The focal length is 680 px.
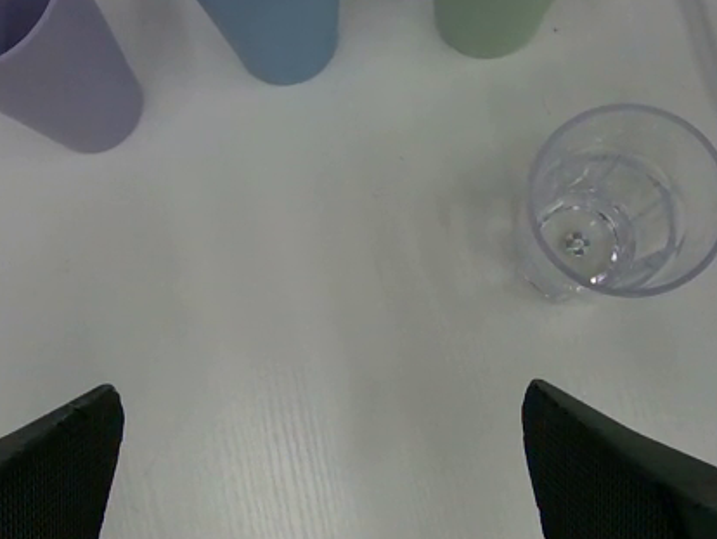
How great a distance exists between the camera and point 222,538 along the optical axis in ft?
1.164

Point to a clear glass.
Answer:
(627, 203)

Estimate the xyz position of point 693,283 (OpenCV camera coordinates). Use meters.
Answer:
(0.178, 0.008, 0.368)

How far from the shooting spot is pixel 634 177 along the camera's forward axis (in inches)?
13.11

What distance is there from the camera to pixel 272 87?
1.328 feet

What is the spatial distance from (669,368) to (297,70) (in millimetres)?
258

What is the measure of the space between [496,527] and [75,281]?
0.272 m

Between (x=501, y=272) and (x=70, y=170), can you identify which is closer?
(x=501, y=272)

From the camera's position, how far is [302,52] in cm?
36.7

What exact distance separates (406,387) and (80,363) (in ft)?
0.609

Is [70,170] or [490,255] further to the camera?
[70,170]

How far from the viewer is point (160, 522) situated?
0.358 m

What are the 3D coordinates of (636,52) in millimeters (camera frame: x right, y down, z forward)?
(156, -121, 396)

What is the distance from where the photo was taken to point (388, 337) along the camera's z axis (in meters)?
0.371

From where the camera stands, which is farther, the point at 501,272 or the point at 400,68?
the point at 400,68

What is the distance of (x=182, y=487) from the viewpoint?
0.361 m

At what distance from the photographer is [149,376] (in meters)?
0.374

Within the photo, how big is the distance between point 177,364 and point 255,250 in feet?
0.256
